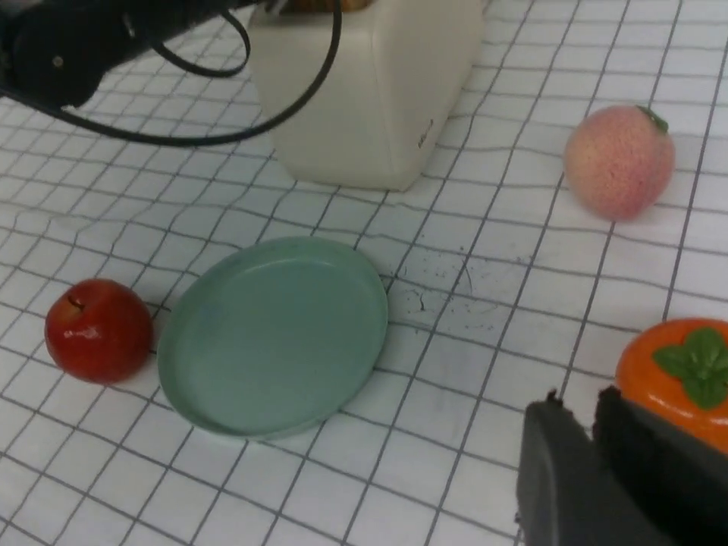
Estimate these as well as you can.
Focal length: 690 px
What distance separates the red apple from the camera? Tell me briefly.
Answer: Somewhere near 52.9 centimeters.
The red apple: how wide? Answer in a sentence.
Answer: That'd be about 8.4 centimeters.
Tell me the distance between the camera and the persimmon located at (x=697, y=374). Tell me briefly.
Answer: 37.7 centimeters.
